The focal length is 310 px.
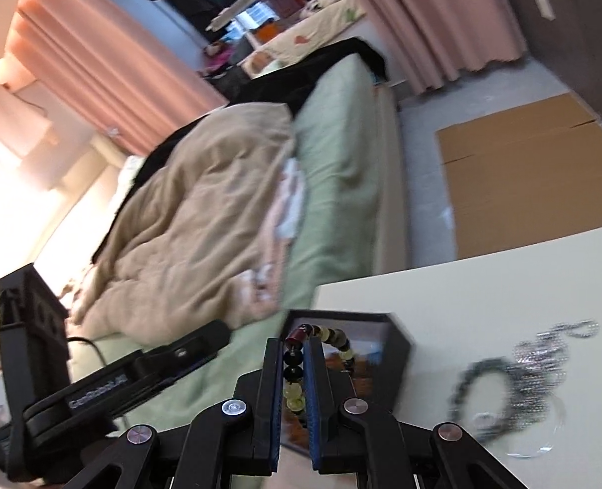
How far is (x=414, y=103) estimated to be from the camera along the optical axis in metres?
1.39

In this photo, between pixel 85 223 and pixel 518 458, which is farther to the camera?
pixel 85 223

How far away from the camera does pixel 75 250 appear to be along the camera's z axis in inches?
66.40

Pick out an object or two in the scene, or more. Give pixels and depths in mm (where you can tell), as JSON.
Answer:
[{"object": "box", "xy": [400, 350], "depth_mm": 213}, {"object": "mixed bead bracelet", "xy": [293, 382]}, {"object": "silver chain", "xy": [539, 363]}, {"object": "white table", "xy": [534, 285], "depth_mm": 194}, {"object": "dark bead bracelet", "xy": [483, 382]}]

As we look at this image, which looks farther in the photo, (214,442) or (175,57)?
(175,57)

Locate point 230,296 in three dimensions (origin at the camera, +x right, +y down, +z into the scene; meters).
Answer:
(-0.094, 0.069, 0.402)

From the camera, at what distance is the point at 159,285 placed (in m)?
0.48

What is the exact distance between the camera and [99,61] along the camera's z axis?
1407 mm

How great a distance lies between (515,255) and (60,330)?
1.223 ft

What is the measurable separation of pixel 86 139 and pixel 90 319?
72.53 inches

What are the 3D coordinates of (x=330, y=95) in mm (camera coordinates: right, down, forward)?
(87, -425, 804)

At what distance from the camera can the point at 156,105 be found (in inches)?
67.12

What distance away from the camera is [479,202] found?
0.80 meters

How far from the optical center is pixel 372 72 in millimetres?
1076

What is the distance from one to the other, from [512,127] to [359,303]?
3.399ft

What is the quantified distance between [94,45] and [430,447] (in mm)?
2258

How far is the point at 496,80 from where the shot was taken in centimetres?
108.5

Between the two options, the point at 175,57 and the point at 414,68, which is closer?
the point at 414,68
